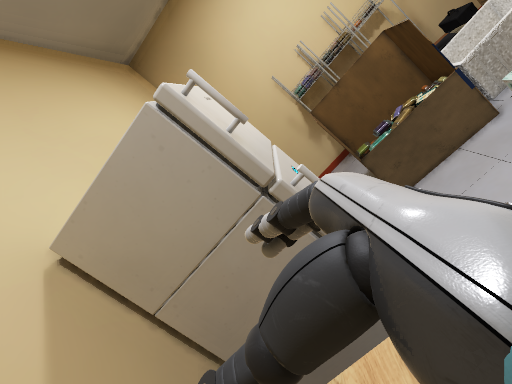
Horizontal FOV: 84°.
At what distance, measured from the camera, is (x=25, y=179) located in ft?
3.353

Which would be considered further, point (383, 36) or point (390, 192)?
point (383, 36)

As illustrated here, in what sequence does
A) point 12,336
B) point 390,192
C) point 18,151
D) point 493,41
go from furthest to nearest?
point 493,41 → point 18,151 → point 12,336 → point 390,192

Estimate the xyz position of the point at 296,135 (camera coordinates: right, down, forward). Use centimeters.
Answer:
(49.2, -68.7, 345.6)

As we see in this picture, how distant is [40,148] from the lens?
3.935 feet

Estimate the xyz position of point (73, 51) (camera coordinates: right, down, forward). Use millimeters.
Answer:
(-1484, -1142, 2312)

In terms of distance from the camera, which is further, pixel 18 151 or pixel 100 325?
pixel 18 151

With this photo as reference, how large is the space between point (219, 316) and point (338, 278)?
2.956 ft

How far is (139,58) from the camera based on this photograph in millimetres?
3233

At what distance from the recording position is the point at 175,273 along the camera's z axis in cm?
84.4

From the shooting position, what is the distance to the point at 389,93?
231.7 centimetres

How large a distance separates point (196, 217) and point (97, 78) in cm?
210.1

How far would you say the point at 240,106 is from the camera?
132.58 inches

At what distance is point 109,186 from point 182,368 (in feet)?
1.952

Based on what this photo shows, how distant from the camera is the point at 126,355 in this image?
0.794 metres

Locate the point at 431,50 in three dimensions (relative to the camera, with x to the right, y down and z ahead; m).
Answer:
(1.127, -0.908, 1.825)

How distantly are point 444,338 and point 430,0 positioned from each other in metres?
3.962

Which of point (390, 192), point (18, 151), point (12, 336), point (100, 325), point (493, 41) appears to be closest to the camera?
point (390, 192)

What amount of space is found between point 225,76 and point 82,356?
308.7 cm

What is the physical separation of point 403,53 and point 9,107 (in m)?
2.525

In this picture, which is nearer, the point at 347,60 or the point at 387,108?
the point at 387,108

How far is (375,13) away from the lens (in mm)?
3013

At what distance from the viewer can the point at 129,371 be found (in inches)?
30.20
